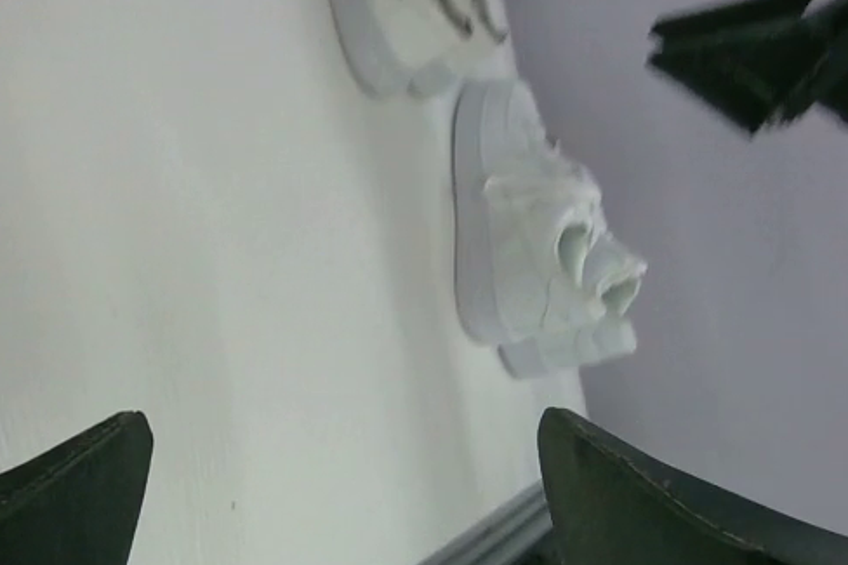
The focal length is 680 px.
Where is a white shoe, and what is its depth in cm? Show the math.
Pixel: (527, 204)
Edges: (455, 215), (601, 207)
Apparent span = sqrt((601 - 455)^2 + (215 - 207)^2) = 146 px
Real span: about 12.4 cm
Depth = focal length * real span / apparent span = 680 * 12.4 / 146 = 57.8 cm
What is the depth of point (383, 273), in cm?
50.8
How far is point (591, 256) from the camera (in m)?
0.621
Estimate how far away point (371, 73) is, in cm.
52.0
